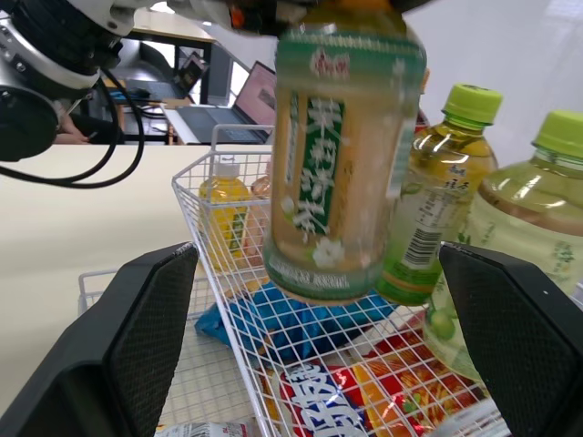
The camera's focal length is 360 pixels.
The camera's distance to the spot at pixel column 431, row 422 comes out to 0.238m.
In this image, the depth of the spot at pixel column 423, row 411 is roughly 0.243m.
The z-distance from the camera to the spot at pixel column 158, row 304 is 0.072m.
